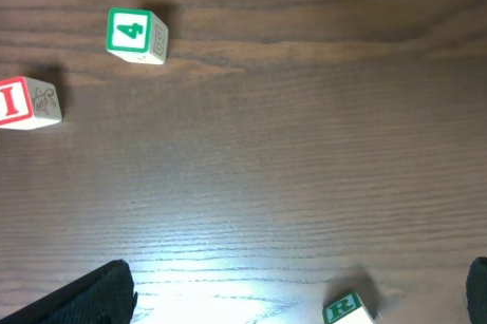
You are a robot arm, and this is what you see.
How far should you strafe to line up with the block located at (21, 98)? I'd say 0.187 m to the left.
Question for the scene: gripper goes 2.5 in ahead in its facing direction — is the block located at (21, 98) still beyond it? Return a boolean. True
